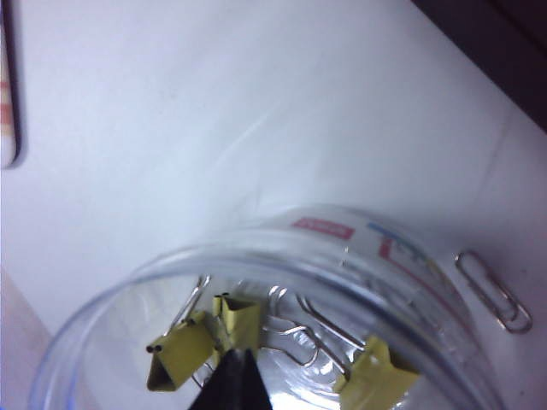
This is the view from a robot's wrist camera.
The distance between the lens and the yellow clip @ (x=181, y=350) is 12 cm.
